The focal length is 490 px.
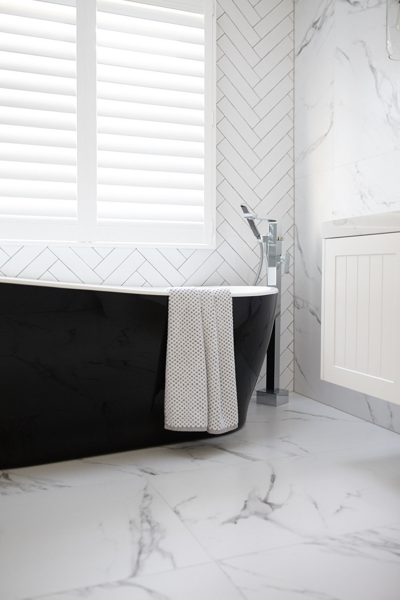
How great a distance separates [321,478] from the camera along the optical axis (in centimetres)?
167

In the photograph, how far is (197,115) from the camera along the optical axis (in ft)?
8.80

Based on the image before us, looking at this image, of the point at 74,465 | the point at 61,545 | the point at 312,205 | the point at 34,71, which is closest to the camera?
the point at 61,545

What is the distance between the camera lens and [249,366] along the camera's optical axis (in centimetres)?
208

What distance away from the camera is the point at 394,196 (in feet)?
7.10

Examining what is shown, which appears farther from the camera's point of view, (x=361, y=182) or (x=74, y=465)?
(x=361, y=182)

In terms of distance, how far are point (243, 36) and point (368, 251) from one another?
1746 millimetres

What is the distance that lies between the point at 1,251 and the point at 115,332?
97cm

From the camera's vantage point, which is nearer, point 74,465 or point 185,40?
point 74,465

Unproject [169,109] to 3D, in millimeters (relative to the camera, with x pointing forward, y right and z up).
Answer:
(2615, -166, 1021)

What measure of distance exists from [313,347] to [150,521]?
1643 millimetres

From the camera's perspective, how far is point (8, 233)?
7.81 ft

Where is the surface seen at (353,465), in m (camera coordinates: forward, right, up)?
(1.80, 0.57, -0.61)

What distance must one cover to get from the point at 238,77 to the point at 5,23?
49.0 inches

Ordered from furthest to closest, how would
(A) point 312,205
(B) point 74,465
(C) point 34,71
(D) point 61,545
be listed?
(A) point 312,205 > (C) point 34,71 > (B) point 74,465 > (D) point 61,545

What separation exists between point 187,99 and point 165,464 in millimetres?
1898

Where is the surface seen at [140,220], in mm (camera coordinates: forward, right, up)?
(2596, -316, 425)

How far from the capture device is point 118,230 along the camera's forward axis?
2.57 meters

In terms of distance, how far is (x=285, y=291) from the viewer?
2.95 meters

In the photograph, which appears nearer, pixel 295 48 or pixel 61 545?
pixel 61 545

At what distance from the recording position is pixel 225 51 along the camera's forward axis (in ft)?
9.08

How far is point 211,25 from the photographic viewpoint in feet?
8.80

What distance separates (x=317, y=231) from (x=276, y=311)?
0.54 m
